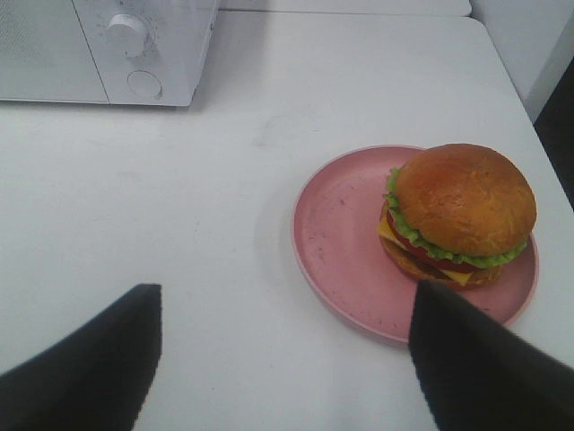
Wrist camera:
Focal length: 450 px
- Would a straight-line move of 9.3in from the gripper's fingertips be too short to reach the microwave seen at (84,51)? (yes/no)
- yes
- Relative to the gripper, is the round pink plate seen at (345,264) positioned on the left or the right in this image?
- right
- As pictured, are the gripper fingers to the left or the right of the round button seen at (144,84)?
- right
- Compared with the microwave seen at (84,51), is the round pink plate seen at (345,264) down or up in the picture?
- down
- In this wrist-camera image, is the round button farther from the camera than the burger or closer to it?
- farther
- From the camera's view, compared with the burger, is the microwave seen at (84,51) right or left?
- left
- From what you can see on screen, is the round button up or down from the burger?
- up
